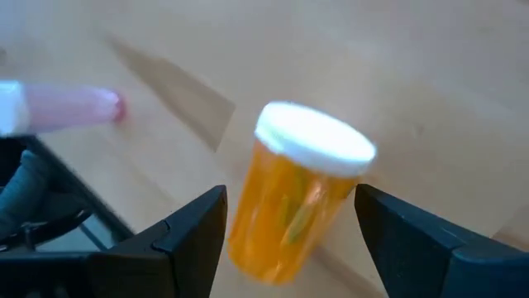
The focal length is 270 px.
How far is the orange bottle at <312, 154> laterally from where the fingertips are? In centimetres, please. right 0.4 cm
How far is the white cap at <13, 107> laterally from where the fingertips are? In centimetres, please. left 13.9 cm
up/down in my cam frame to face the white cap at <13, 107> up
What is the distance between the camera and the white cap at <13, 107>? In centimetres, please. 13.3 cm
